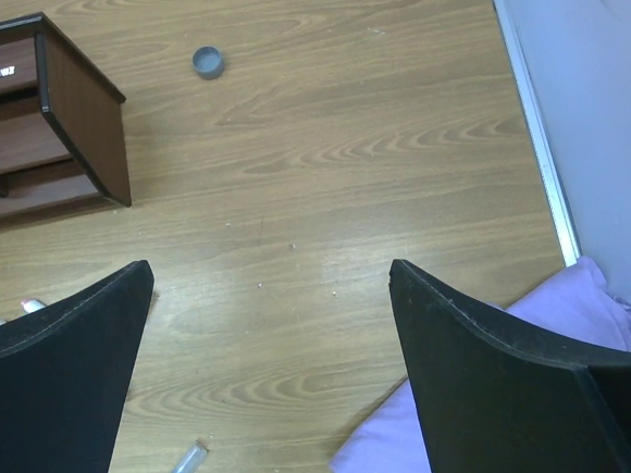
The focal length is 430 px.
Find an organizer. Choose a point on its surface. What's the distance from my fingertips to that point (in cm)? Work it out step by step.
Where the fingertips would meet: at (268, 270), depth ≈ 14.9 cm
Organizer: at (29, 125), depth ≈ 37.3 cm
Forward = object depth - fingertip depth = 37.3 - 14.9 = 22.4 cm
Right of the fingertips ≈ -22.0 cm
Down from the fingertips ≈ -9.8 cm
Straight-line distance = √(forward² + right² + down²) = √(22.4² + (-22.0)² + (-9.8)²) = 32.9 cm
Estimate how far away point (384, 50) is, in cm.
45.6
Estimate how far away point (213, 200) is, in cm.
43.4
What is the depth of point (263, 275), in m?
0.41
